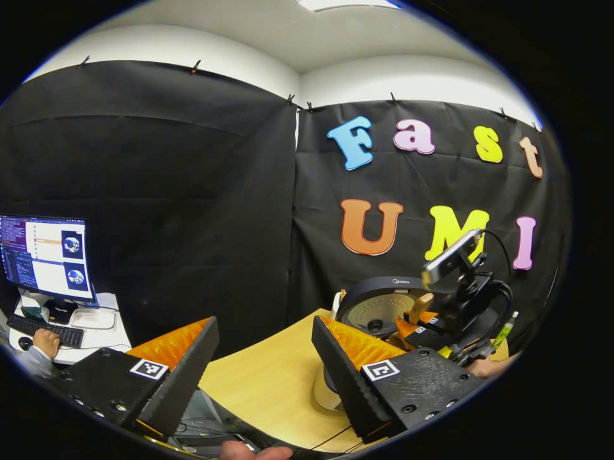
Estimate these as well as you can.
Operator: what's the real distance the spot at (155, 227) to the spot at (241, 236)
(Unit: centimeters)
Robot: Around 40.2 cm.
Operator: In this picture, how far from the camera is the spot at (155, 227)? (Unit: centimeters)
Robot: 62.3 cm, roughly.
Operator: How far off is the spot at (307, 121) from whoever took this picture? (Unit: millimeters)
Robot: I'd say 1128 mm.
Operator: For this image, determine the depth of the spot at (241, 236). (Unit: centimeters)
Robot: The camera is 91.6 cm from the spot at (241, 236).
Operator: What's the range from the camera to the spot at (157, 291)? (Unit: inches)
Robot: Around 25.2 in.
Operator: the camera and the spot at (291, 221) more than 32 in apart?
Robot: Yep.
